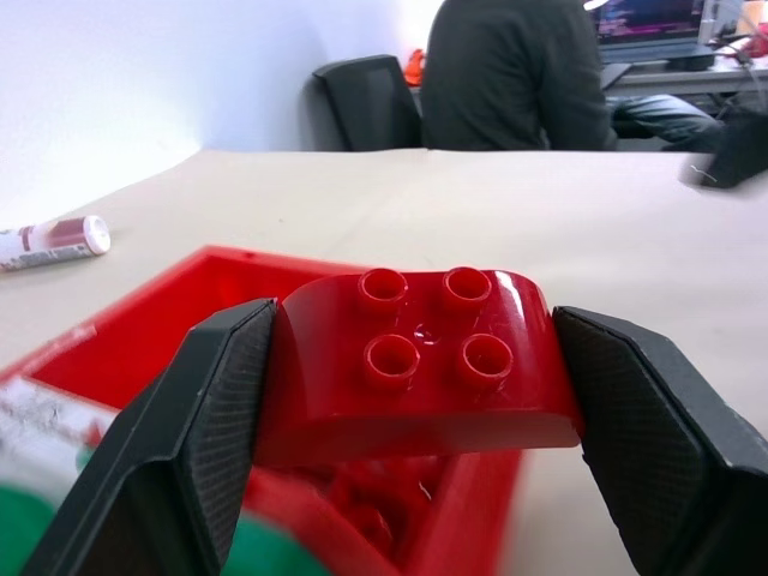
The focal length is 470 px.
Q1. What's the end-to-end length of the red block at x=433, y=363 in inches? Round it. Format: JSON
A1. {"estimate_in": 2}

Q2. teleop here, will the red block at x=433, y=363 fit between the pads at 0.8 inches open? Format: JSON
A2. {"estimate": false}

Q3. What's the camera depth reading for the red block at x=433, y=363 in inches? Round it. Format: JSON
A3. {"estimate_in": 3}

